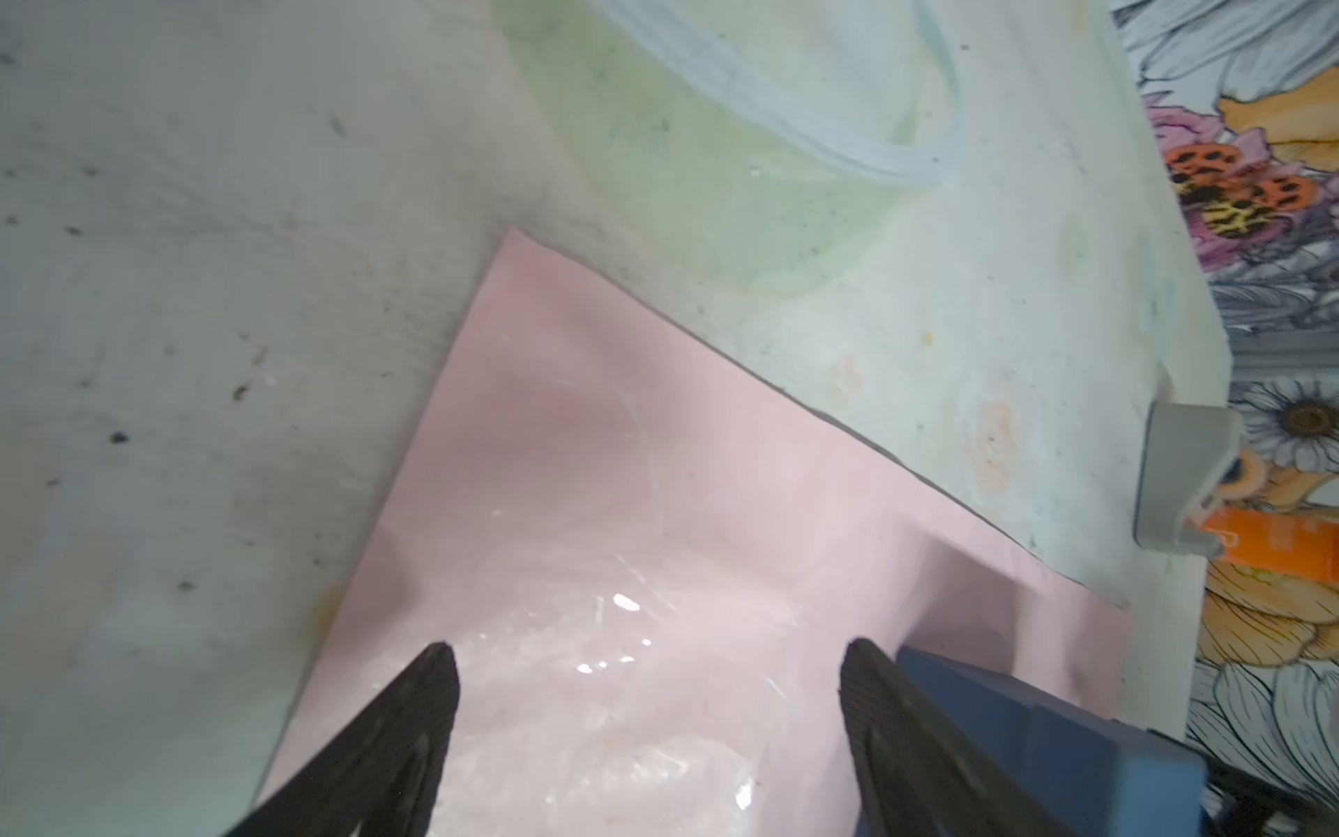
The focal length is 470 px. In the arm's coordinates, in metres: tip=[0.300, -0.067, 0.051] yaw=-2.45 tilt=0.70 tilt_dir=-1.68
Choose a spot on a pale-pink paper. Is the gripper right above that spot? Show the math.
Pale-pink paper: at (648, 542)
Going straight down, the gripper lands at: (569, 600)
Offset right in the picture ≈ 0.025 m
Offset up in the picture ≈ 0.012 m
Picture right, in the arm's axes = (cos(yaw), sin(yaw)) = (cos(-2.45), sin(-2.45)) = (-0.770, -0.638)
Picture up, in the arm's axes = (-sin(yaw), cos(yaw)) = (0.638, -0.770)
Move = offset right × picture right + offset up × picture up = 0.025 × (-0.770, -0.638) + 0.012 × (0.638, -0.770) = (-0.012, -0.025) m
New position = tip + move = (0.300, -0.067) + (-0.012, -0.025) = (0.288, -0.092) m
Length of the move = √((-0.012)² + (-0.025)²) = 0.028 m
Lined up (within 0.02 m)? 0.028 ≥ 0.02, so no
